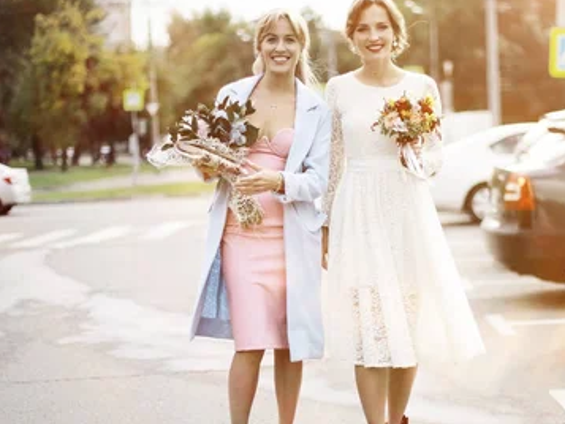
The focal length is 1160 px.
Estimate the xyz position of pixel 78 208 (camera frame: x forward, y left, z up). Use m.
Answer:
(29.71, 5.16, 0.10)

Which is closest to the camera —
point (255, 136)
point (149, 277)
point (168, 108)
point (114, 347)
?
point (255, 136)

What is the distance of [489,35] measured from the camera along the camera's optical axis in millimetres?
31626

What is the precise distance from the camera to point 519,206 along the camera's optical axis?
9.48 m

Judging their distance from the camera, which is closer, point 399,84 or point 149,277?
point 399,84

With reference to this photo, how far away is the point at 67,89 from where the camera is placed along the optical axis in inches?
2112

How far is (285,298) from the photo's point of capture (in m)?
4.82

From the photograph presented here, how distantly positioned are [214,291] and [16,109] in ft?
117

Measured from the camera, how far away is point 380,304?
4.77 m

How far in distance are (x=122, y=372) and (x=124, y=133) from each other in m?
63.9

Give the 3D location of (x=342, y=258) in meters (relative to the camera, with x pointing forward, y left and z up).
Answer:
(4.80, -0.25, -0.19)

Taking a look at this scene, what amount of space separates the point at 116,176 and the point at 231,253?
53.2 metres

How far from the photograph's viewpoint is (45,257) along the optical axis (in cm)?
1599

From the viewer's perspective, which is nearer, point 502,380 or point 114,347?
point 502,380

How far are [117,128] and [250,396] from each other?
65705 mm

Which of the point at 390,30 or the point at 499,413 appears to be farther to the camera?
the point at 499,413

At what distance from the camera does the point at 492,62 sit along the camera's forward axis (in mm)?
31000

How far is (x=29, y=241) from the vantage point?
18692mm

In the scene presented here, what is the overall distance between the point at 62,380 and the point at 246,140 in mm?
3339

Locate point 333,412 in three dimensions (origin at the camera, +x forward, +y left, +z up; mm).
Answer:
(6322, -277, -1098)

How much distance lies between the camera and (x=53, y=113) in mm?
52137

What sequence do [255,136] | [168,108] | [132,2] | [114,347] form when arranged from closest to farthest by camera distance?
1. [255,136]
2. [114,347]
3. [132,2]
4. [168,108]

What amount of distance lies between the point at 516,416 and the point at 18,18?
16334mm
